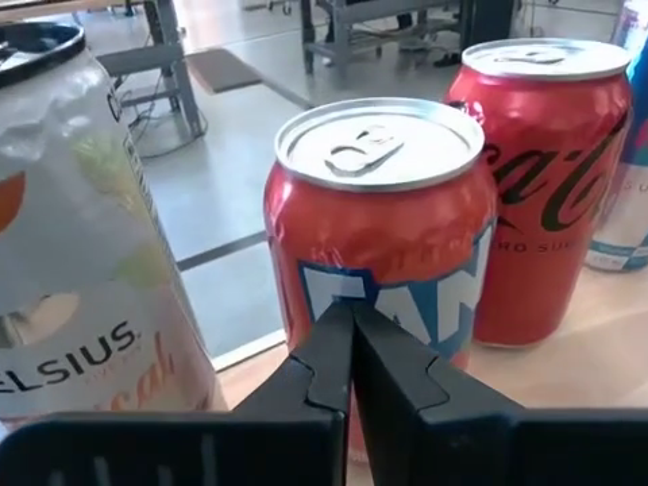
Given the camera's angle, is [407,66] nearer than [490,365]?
No

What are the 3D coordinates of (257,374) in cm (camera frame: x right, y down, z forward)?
(-3.2, 6.2, 20.5)

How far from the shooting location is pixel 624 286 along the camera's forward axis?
0.773 ft

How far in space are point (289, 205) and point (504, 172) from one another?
0.086m

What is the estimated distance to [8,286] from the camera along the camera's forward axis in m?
0.078

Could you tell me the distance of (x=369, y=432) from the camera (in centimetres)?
8.5

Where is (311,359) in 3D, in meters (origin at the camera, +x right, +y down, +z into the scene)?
(-0.002, 0.019, 0.073)

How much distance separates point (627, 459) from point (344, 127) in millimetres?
103

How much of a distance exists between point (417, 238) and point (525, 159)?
71 millimetres

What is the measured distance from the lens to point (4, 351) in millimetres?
85

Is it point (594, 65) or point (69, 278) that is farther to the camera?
point (594, 65)

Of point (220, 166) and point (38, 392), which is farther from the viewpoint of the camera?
point (220, 166)

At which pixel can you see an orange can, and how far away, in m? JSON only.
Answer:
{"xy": [384, 203], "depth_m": 0.100}

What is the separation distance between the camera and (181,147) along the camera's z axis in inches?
105.57

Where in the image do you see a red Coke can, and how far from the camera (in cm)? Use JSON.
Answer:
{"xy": [547, 176], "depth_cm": 14.9}

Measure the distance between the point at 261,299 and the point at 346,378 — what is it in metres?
1.537

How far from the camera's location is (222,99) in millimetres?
3338

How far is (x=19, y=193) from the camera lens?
72 millimetres

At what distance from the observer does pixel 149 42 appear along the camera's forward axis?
2702 mm
